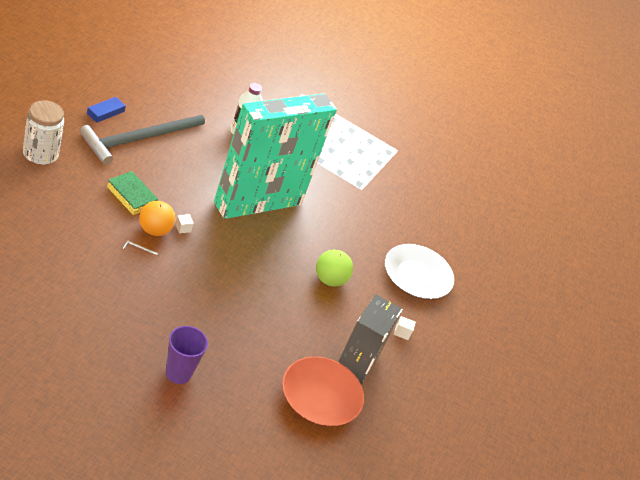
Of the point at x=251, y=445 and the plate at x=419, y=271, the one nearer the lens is the point at x=251, y=445.
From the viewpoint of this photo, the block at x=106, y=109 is 2.61 m away.
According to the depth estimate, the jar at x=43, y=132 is 2.38 m from the camera.
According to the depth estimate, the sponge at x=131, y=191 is 2.44 m from the camera.
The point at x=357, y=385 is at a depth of 2.22 m.
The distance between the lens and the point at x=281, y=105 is 2.35 m.
